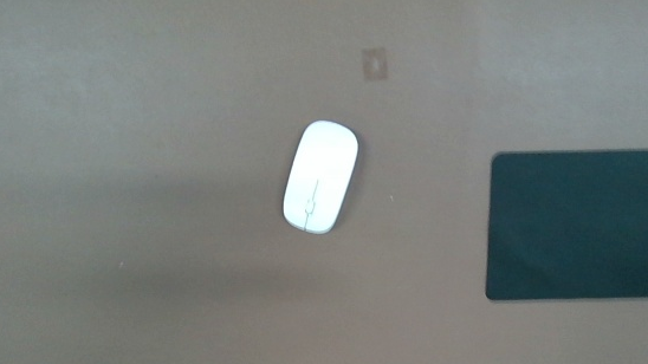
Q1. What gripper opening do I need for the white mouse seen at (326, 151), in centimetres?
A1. 5.9 cm.

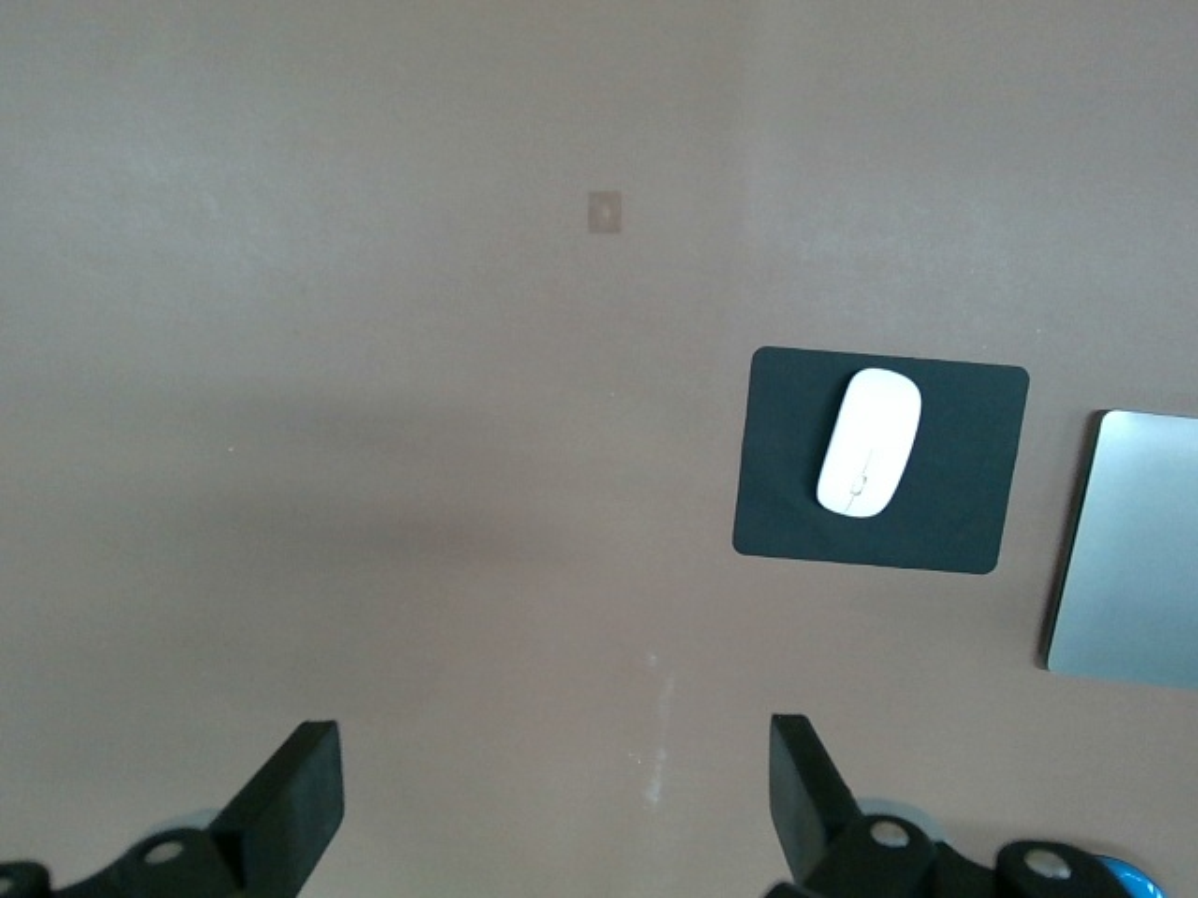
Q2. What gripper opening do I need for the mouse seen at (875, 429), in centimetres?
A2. 5.8 cm.

